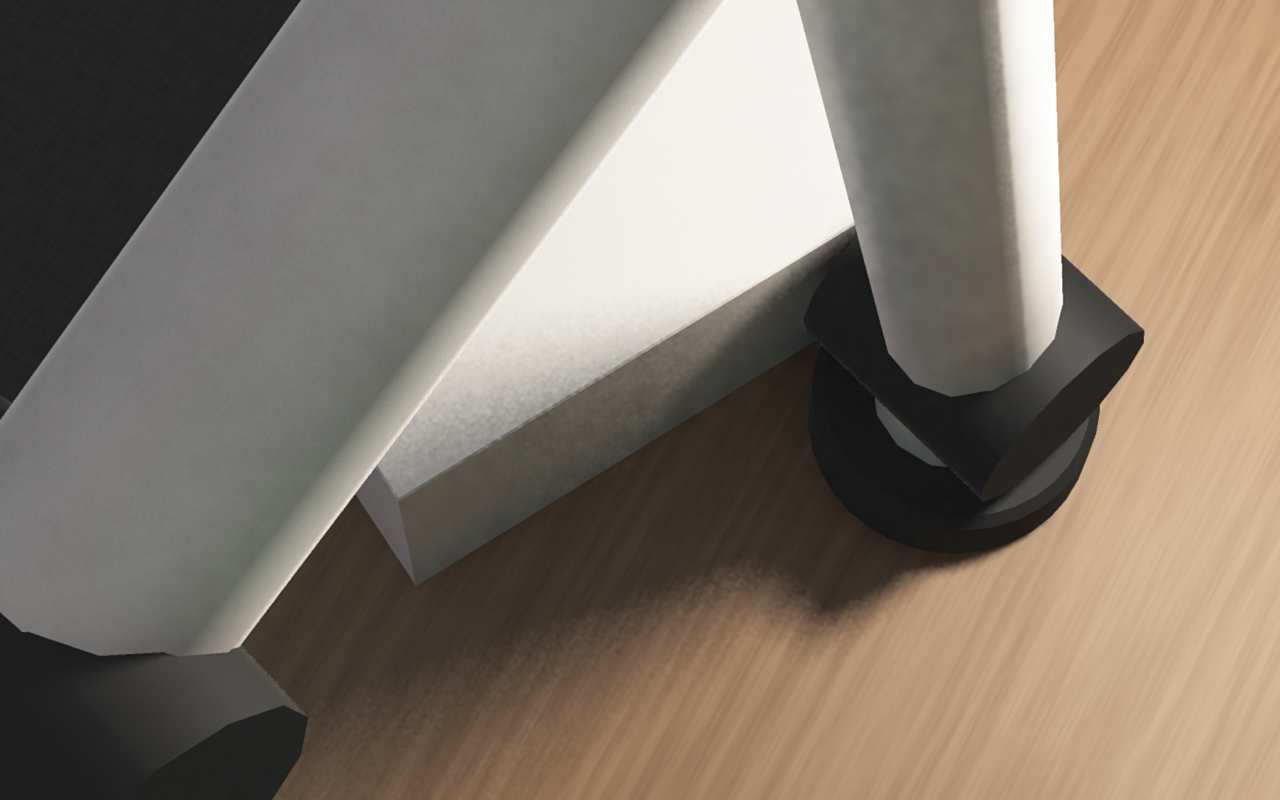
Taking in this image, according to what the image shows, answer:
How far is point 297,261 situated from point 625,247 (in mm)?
546

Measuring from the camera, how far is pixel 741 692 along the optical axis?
112.2 centimetres

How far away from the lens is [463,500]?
1.087m

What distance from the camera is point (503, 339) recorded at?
1070 millimetres

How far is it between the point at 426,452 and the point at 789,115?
18.7cm

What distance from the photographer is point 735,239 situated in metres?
1.085

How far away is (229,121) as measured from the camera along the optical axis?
0.557m

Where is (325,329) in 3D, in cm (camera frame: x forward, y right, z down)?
(54.6, -5.8, -1.3)

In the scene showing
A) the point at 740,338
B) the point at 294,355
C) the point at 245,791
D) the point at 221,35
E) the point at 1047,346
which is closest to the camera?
the point at 294,355

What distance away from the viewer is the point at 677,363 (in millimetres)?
1100

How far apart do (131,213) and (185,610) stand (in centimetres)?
141.5

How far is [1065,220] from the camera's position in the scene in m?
1.195

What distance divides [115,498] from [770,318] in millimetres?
586

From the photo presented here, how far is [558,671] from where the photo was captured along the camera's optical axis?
112.4 centimetres

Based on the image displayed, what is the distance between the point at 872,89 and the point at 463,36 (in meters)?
0.227

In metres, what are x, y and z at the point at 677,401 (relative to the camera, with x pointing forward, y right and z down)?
(1.137, 0.014, 0.001)

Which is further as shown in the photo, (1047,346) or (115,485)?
(1047,346)

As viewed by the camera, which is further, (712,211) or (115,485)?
(712,211)

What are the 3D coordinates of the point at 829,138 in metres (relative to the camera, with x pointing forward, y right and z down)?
(1.100, 0.070, -0.097)

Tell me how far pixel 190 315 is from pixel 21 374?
1394mm

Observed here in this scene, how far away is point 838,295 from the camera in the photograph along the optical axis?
1.057m

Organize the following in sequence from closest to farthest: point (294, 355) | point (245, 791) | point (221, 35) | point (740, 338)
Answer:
point (294, 355) → point (245, 791) → point (740, 338) → point (221, 35)
